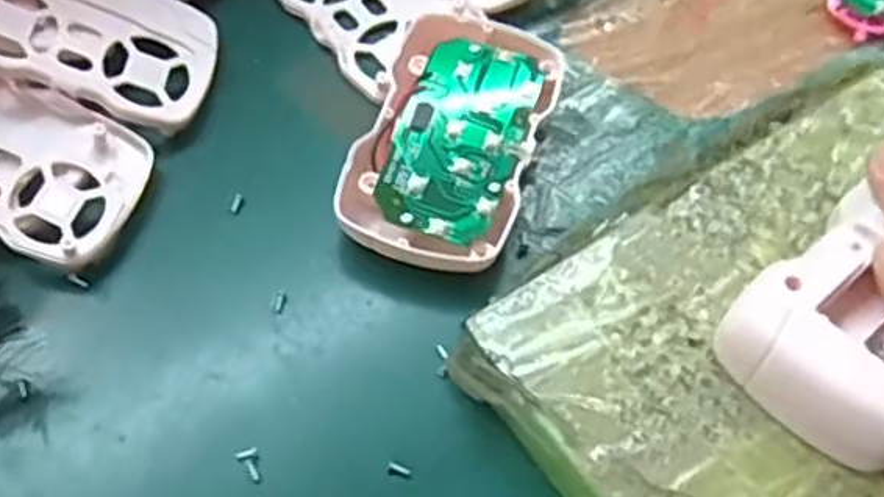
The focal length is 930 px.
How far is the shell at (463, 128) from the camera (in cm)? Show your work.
Edges: (490, 20), (406, 265)
Physical size ≈ 8.5 cm
Size in pixels = √((490 − 406)² + (265 − 20)²) = 259 px
Depth = focal length × physical size / size in pixels = 930 × 8.5 / 259 = 30.5 cm
